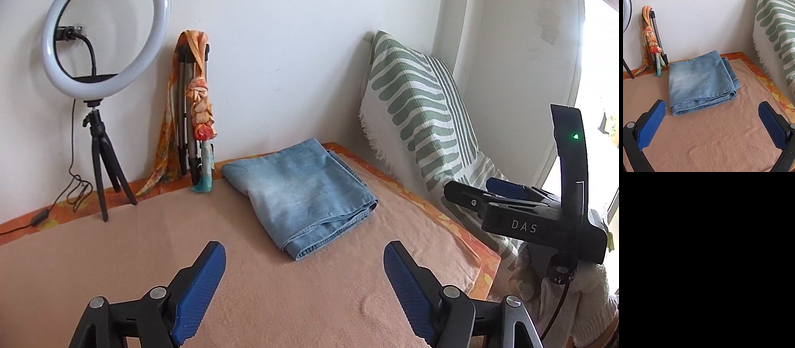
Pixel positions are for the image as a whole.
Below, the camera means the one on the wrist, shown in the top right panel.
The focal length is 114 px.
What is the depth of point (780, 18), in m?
0.427
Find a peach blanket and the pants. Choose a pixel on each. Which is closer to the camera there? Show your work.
Peach blanket: pixel (710, 146), depth ≈ 25.5 cm
Pants: pixel (700, 80), depth ≈ 42.5 cm
Depths: 25.5 < 42.5
Closer: peach blanket
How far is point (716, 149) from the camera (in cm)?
24.8
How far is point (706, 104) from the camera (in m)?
0.362
